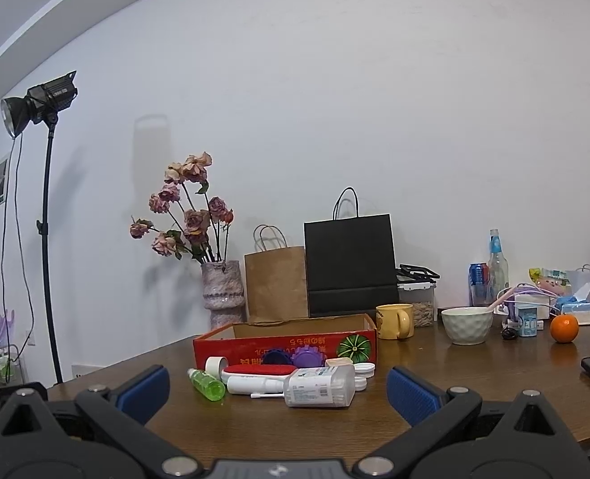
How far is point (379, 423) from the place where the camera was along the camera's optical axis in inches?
12.64

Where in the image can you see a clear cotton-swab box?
(318, 386)

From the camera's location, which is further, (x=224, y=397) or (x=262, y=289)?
(x=262, y=289)

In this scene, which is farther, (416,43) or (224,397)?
(416,43)

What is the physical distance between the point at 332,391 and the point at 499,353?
364 mm

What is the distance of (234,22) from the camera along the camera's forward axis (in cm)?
122.6

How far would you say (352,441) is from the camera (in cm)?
28.8

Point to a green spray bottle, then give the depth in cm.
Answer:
(207,384), 43.9 cm

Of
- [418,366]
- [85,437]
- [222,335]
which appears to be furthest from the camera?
[222,335]

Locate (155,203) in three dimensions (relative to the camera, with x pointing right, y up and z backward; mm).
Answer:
(-438, 125, -997)

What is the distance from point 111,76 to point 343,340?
164.7cm

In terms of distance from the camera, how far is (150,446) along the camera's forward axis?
0.05 m

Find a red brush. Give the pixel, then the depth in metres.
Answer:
(262, 369), 0.487 metres

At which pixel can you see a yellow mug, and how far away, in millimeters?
[394, 321], 752 millimeters

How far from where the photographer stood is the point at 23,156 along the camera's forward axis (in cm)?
149.3

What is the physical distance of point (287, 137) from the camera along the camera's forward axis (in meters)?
1.12

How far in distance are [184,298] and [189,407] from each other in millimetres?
782

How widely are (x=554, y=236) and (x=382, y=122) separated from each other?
0.70 m

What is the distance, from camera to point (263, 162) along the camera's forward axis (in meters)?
1.13

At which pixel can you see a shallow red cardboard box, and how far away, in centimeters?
(286, 346), 54.1 centimeters

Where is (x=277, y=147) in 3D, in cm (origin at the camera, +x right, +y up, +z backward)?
(-5.9, 31.9, -112.3)

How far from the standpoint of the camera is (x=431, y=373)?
465mm
